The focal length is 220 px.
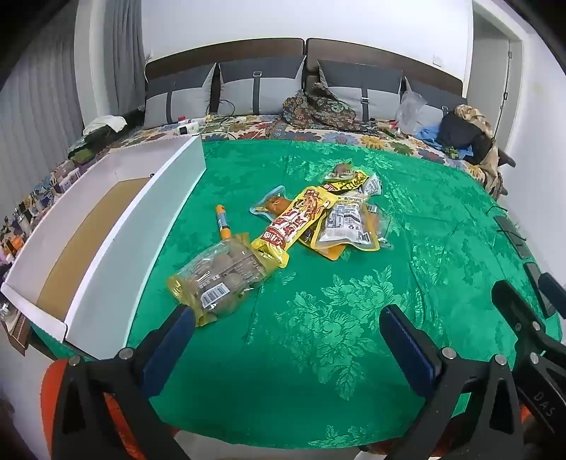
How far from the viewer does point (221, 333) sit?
0.771 ft

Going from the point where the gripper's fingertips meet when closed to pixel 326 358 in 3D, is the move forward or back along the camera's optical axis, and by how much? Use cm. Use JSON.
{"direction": "forward", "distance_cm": 8.5}

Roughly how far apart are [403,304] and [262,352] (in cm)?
19.5

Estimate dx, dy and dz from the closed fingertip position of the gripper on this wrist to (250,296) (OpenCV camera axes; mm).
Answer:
(-44, 33, 139)

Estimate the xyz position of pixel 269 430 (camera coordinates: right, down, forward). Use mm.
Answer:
(-16, 187, 159)

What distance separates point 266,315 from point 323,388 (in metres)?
0.111

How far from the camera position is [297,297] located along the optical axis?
27.2cm

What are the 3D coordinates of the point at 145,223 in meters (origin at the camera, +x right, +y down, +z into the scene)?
(-0.209, -0.029, 0.277)

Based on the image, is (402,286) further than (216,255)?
Yes

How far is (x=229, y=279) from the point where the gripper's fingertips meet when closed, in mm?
124

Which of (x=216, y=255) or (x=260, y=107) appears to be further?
(x=260, y=107)

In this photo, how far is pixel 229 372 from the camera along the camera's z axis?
20.3 centimetres

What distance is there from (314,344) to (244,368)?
83mm

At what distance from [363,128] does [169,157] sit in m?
0.957

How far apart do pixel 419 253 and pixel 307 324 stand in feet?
0.761

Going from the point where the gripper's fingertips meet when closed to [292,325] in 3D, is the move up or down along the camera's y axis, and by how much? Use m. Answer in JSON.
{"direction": "down", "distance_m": 0.062}

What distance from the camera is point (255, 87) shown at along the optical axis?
1098 millimetres

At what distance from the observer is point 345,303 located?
265 mm

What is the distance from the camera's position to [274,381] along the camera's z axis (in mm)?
198

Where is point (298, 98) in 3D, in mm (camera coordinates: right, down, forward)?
(80, -872, 1098)

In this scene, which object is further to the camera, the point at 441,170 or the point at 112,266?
the point at 441,170

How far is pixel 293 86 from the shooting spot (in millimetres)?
1114

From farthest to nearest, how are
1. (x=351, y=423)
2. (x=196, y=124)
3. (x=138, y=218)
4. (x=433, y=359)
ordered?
(x=196, y=124), (x=138, y=218), (x=351, y=423), (x=433, y=359)

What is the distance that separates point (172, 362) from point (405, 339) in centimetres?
10.1

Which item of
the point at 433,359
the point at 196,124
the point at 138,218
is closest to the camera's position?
the point at 433,359

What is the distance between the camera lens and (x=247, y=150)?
1.953 feet

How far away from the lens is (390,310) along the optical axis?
0.321ft
